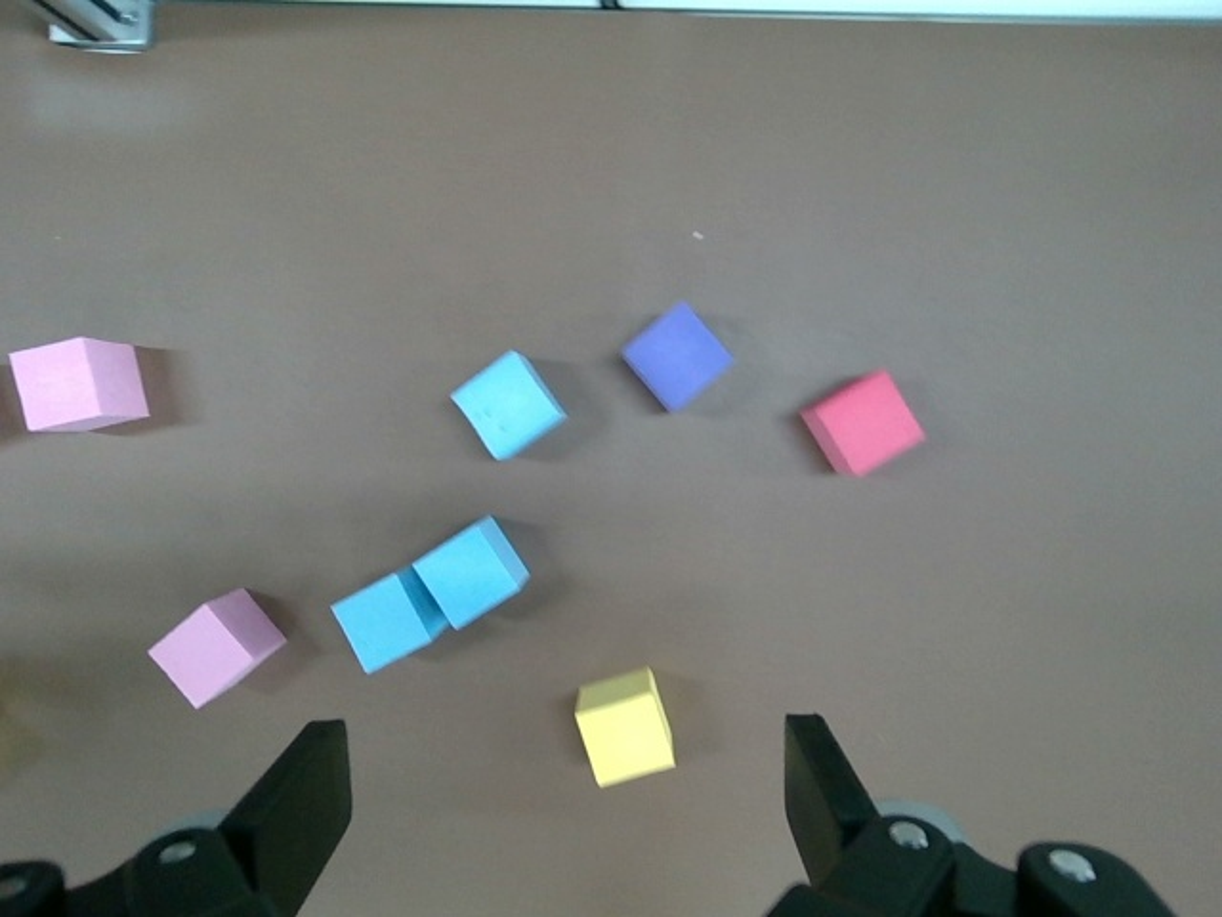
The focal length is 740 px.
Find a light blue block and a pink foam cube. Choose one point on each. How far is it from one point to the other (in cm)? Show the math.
Light blue block: at (506, 402), depth ≈ 56.1 cm
Pink foam cube: at (222, 640), depth ≈ 57.0 cm
Offset across the image ≈ 29.0 cm
Depth offset = 57.0 - 56.1 = 0.9 cm
Distance = sqrt(offset across the image^2 + depth offset^2) = sqrt(29.0^2 + 0.9^2) = 29.0 cm
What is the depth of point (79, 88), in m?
0.620
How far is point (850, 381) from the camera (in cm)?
60.5
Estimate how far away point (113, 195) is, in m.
0.624
